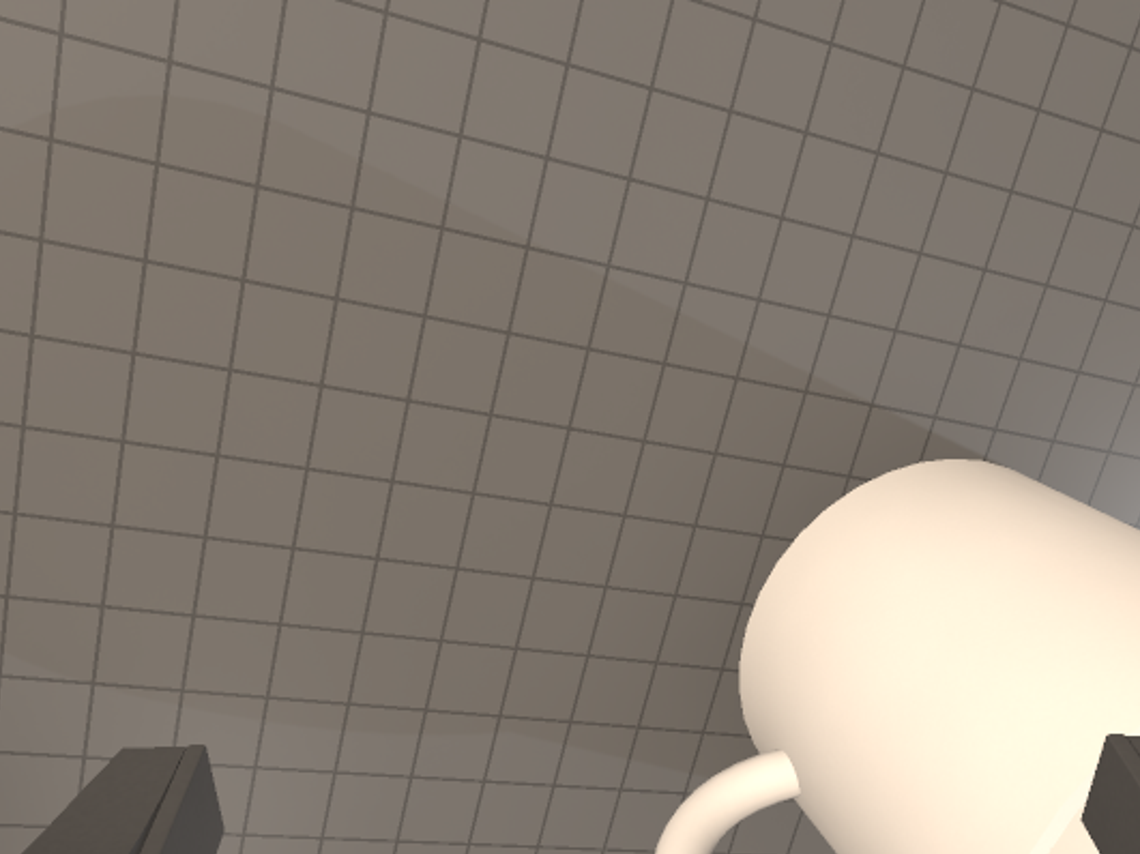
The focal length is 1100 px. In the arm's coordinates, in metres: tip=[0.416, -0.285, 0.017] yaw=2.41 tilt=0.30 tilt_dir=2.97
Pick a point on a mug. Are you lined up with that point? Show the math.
Mug: at (965, 747)
Spot straight below the gripper: (502, 524)
Offset right in the image ≈ 0.056 m
Offset up in the image ≈ -0.016 m
Image right, in the arm's axes = (cos(yaw), sin(yaw)) = (cos(2.41), sin(2.41)) = (-0.744, 0.668)
Image up, in the arm's axes = (-sin(yaw), cos(yaw)) = (-0.668, -0.744)
Move = offset right × image right + offset up × image up = 0.056 × (-0.744, 0.668) + (-0.016) × (-0.668, -0.744) = (-0.031, 0.049) m
New position = tip + move = (0.416, -0.285) + (-0.031, 0.049) = (0.385, -0.236) m
Length of the move = √((-0.031)² + 0.049²) = 0.058 m
Lined up (within 0.02 m)? 0.058 ≥ 0.02, so no
